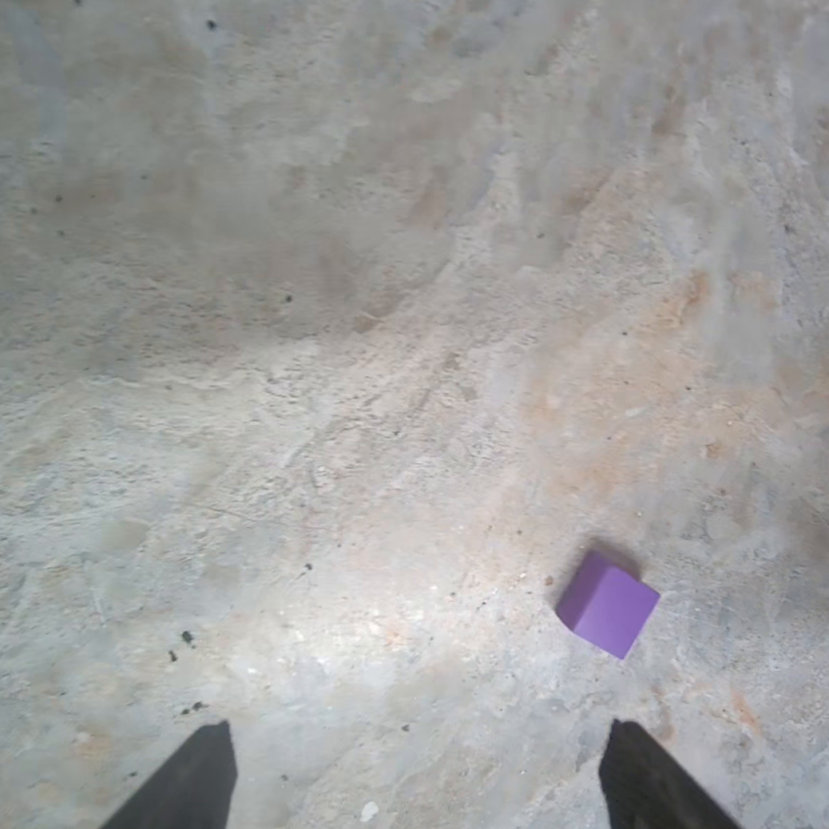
Side to side, the width of the purple cube at pixel (608, 603) is about 3.3cm.
